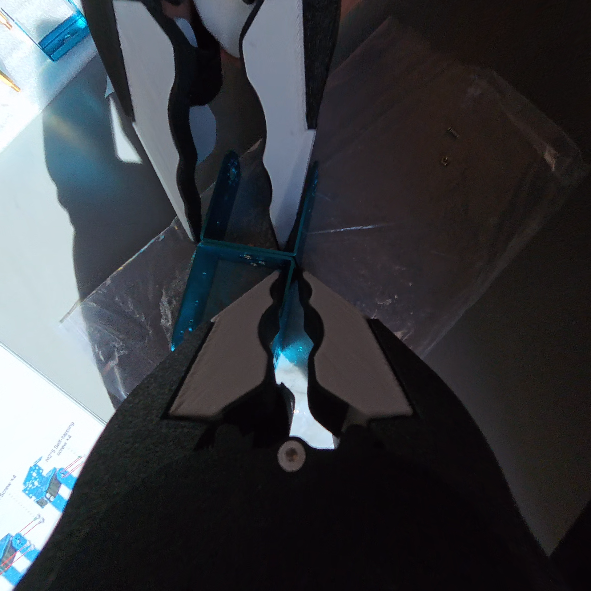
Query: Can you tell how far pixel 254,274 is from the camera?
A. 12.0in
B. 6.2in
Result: B
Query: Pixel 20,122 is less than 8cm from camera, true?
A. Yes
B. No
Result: B
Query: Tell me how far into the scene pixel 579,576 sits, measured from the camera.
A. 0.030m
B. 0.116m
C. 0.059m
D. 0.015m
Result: B
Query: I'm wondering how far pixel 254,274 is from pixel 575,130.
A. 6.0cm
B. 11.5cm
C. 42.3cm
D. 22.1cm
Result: D
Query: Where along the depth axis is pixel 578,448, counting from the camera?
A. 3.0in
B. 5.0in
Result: B
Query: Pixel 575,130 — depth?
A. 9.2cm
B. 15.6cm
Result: B
